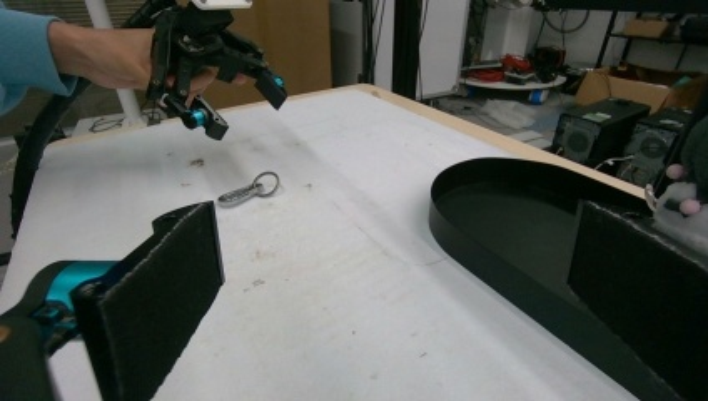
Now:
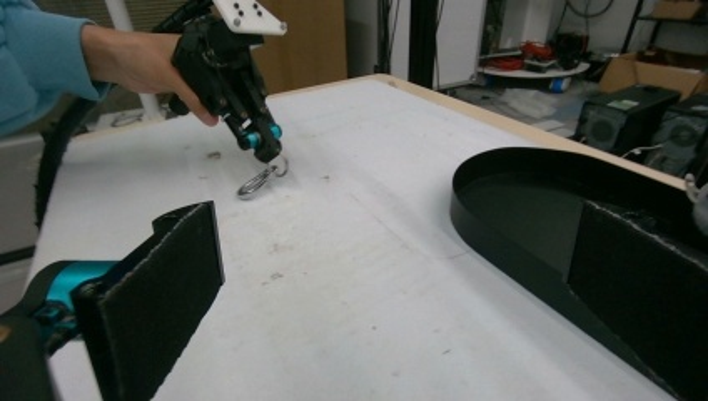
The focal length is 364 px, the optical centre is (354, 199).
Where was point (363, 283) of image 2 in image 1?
[343, 289]
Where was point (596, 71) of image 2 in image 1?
[573, 84]
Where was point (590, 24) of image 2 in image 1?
[566, 39]
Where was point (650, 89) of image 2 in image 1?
[622, 102]
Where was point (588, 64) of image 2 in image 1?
[565, 77]
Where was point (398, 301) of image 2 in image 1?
[377, 306]
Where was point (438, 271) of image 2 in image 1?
[416, 277]
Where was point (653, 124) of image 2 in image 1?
[625, 136]
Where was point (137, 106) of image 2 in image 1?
[117, 111]
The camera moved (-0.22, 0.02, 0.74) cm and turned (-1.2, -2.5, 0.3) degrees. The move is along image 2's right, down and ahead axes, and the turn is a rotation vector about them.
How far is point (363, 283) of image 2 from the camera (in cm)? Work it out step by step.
Same point in image 1: (343, 289)
Lens distortion: small
Corrected for the turn = (343, 289) rotated by (1.2, 2.5, -0.3) degrees = (359, 281)
Parallax in x = 359 - 363 = -4 px, too small to triangulate
Estimated depth ≈ 25.6 cm
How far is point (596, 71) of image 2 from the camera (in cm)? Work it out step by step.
Same point in image 1: (573, 84)
Lens distortion: small
Corrected for the turn = (573, 84) rotated by (1.2, 2.5, -0.3) degrees = (596, 71)
Parallax in x = 596 - 596 = 0 px, too small to triangulate
Estimated depth ≈ 275.8 cm
